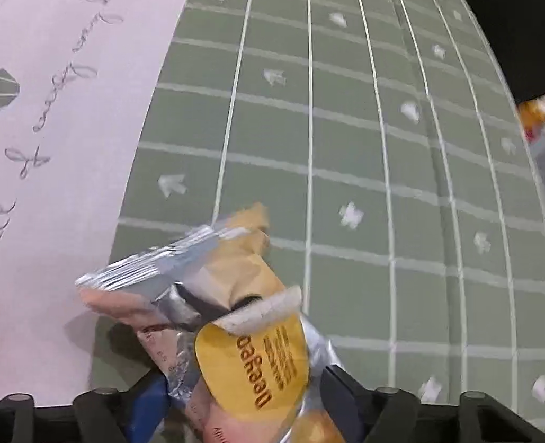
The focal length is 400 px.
Which is further off, the green checked tablecloth seen at column 350, row 164 or the black chair seen at column 525, row 5?
(A) the green checked tablecloth
(B) the black chair
B
Which is further off, the crumpled snack packet seen at column 244, row 350 or the white printed cloth seen at column 21, row 85?
(A) the white printed cloth
(B) the crumpled snack packet
A
Which is further off, the surface at column 417, row 385 or the surface at column 440, row 158?
(A) the surface at column 417, row 385
(B) the surface at column 440, row 158
B
Which is further off, the surface at column 449, row 21 or the surface at column 291, row 336?
(A) the surface at column 291, row 336
(B) the surface at column 449, row 21
B
Which is further off, the surface at column 381, row 82 or the surface at column 233, row 128?
(A) the surface at column 233, row 128
(B) the surface at column 381, row 82
B
So is the surface at column 512, row 352 further from the camera than 10 cm, would you say?
(A) No
(B) Yes
B
What distance separates the green checked tablecloth seen at column 350, row 164 from the black chair seen at column 525, row 5?
(A) 57.6 cm
(B) 39.0 cm
B
